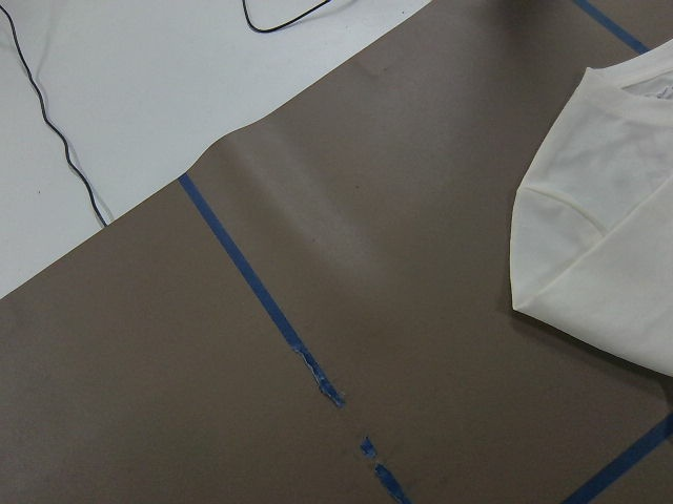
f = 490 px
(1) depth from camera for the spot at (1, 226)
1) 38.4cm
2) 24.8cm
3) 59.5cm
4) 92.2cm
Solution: 3
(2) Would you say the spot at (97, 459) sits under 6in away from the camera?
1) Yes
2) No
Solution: 2
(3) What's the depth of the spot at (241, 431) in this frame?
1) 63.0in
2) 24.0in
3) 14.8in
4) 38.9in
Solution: 3
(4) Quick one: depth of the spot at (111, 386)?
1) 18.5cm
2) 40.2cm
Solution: 2
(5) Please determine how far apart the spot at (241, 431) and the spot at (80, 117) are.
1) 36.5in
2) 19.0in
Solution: 2
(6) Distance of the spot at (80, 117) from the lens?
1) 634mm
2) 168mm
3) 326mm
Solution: 1
